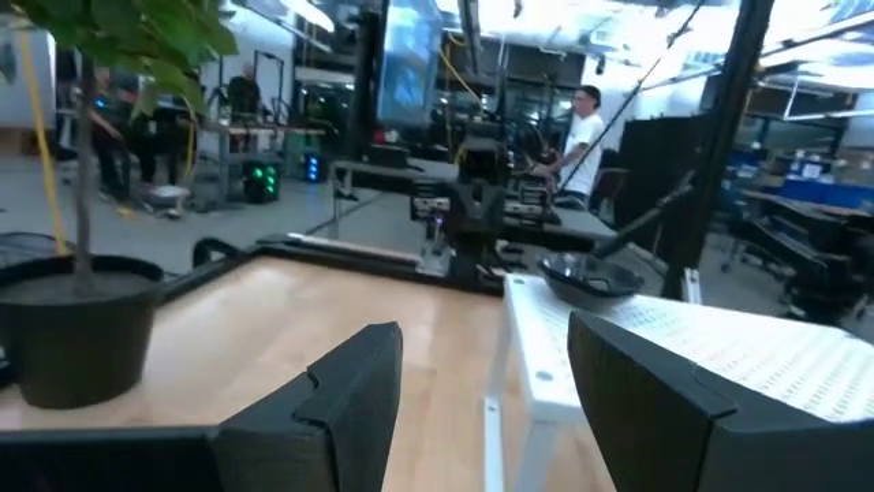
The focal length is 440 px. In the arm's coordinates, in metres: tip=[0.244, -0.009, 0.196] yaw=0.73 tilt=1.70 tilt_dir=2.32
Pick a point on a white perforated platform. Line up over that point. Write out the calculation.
White perforated platform: at (802, 362)
Spot straight below the gripper: below the picture
Gap right in the picture ≈ 0.265 m
Gap up in the picture ≈ 0.191 m
Picture right, in the arm's axes = (cos(yaw), sin(yaw)) = (cos(0.73), sin(0.73)) = (0.745, 0.667)
Picture up, in the arm's axes = (-sin(yaw), cos(yaw)) = (-0.667, 0.745)
Move = gap right · picture right + gap up · picture up = 0.265 · (0.745, 0.667) + 0.191 · (-0.667, 0.745) = (0.070, 0.319) m
Target = tip + move = (0.244, -0.009) + (0.070, 0.319) = (0.314, 0.310) m
Length of the move = √(0.070² + 0.319²) = 0.327 m
Lined up already (within 0.02 m)? 0.327 ≥ 0.02, so no
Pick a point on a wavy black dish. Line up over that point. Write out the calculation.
Wavy black dish: at (590, 282)
Spot straight below the gripper: below the picture
Gap right in the picture ≈ 0.115 m
Gap up in the picture ≈ 0.232 m
Picture right, in the arm's axes = (cos(yaw), sin(yaw)) = (cos(0.73), sin(0.73)) = (0.745, 0.667)
Picture up, in the arm's axes = (-sin(yaw), cos(yaw)) = (-0.667, 0.745)
Move = gap right · picture right + gap up · picture up = 0.115 · (0.745, 0.667) + 0.232 · (-0.667, 0.745) = (-0.069, 0.250) m
Target = tip + move = (0.244, -0.009) + (-0.069, 0.250) = (0.175, 0.241) m
Length of the move = √((-0.069)² + 0.250²) = 0.259 m
Lined up already (within 0.02 m)? 0.259 ≥ 0.02, so no
